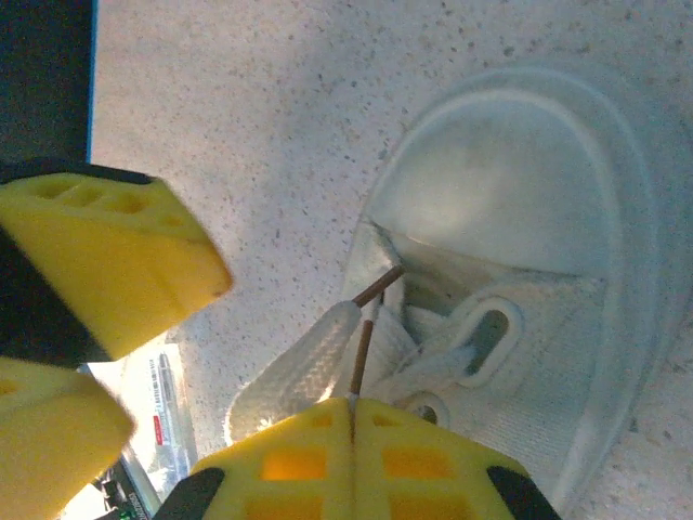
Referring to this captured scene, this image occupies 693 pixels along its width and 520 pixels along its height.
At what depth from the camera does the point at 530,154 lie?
91 mm

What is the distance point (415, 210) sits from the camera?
0.111 meters

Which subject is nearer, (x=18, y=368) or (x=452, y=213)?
(x=18, y=368)

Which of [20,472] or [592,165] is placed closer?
[20,472]

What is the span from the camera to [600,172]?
8.6cm

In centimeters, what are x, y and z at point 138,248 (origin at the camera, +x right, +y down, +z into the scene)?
(-5.0, -0.4, 10.1)

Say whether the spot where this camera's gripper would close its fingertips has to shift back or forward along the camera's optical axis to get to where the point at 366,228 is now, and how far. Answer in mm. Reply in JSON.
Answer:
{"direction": "forward", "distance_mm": 37}

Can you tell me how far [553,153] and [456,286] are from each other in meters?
0.038

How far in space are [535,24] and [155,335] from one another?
15.4 cm

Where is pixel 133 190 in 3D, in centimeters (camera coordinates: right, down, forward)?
(-5.7, -2.0, 11.1)

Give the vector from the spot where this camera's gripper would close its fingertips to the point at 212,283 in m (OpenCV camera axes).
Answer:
(-0.034, -0.030, 0.010)

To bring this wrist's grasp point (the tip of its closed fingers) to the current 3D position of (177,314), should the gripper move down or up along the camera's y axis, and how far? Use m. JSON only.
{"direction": "up", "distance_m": 0.021}

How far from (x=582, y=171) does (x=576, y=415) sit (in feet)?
0.175

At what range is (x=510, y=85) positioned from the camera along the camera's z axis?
0.098 meters

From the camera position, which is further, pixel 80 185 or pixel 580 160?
pixel 80 185

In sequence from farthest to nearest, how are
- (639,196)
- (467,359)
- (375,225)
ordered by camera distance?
(375,225), (467,359), (639,196)

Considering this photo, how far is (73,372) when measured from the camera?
2.62 inches

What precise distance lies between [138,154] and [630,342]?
0.421 metres

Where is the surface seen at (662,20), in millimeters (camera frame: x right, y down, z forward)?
(85, -66, 114)

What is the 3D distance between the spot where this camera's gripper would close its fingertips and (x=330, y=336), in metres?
0.024

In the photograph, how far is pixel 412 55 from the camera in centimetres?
17.3

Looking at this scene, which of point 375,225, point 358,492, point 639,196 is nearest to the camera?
point 358,492

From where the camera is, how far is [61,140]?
54.8 cm

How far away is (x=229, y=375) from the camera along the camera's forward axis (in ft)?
0.964

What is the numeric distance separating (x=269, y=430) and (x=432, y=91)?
14.2cm

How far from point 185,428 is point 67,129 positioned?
1.454 ft

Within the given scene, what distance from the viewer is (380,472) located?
0.206 feet
